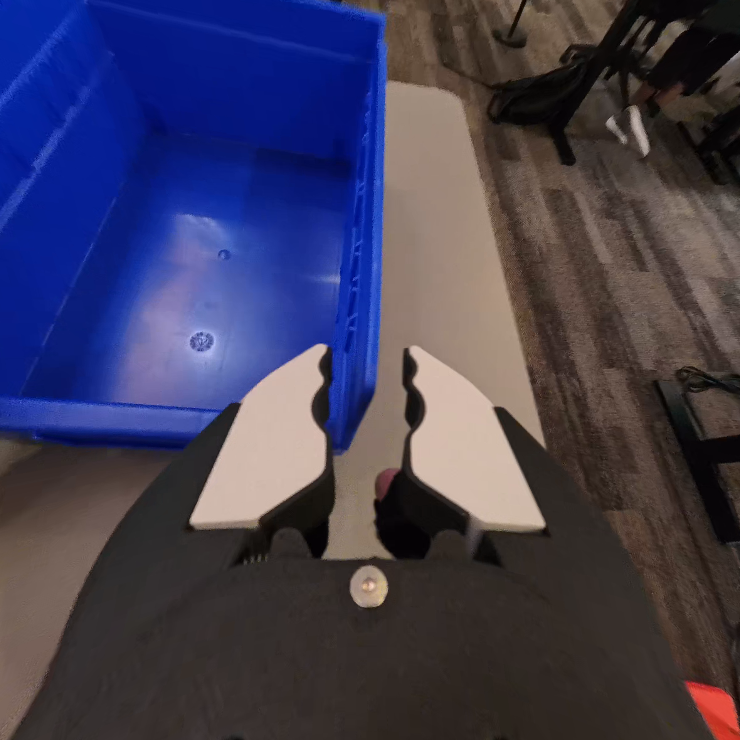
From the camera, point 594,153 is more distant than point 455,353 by 151.9 cm.
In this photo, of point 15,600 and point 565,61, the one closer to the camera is point 15,600.
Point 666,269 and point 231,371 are 202.3 cm apart.
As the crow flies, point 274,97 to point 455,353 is 26.3 cm.
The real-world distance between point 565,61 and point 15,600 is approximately 330.5 cm.
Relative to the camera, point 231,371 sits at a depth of 21.2 cm.
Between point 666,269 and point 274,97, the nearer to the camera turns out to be point 274,97.
